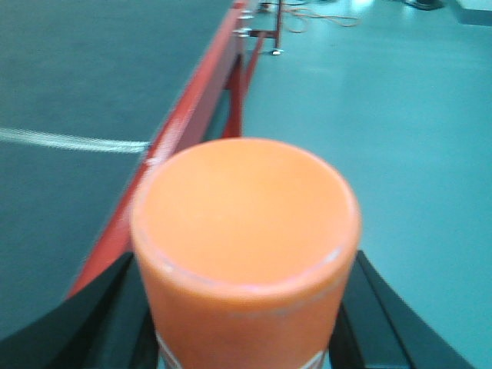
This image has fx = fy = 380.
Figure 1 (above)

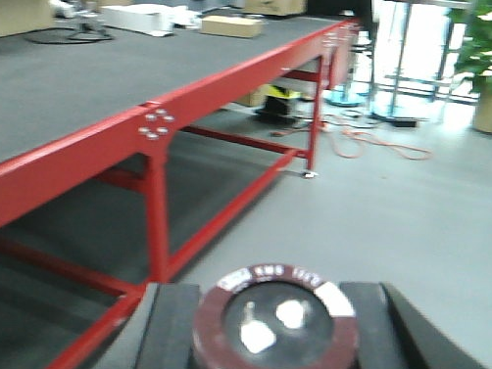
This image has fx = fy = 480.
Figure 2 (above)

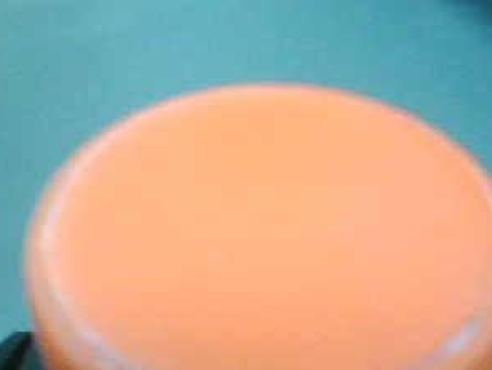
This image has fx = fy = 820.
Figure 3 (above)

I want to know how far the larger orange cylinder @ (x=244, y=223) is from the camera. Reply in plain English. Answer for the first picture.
Roughly 80 mm from the viewpoint.
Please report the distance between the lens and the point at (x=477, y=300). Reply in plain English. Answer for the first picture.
I'd estimate 1276 mm.
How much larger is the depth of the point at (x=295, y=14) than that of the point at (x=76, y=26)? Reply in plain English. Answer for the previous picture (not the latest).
About 615 mm.
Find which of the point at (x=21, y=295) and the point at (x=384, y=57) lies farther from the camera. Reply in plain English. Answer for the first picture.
The farther one is the point at (x=384, y=57).
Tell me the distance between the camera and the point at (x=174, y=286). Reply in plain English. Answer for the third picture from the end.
Around 71 mm.
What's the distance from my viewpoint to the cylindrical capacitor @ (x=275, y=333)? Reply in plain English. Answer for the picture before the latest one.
Roughly 94 mm from the viewpoint.
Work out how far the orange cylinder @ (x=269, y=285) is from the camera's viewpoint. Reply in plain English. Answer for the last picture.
I'd estimate 76 mm.
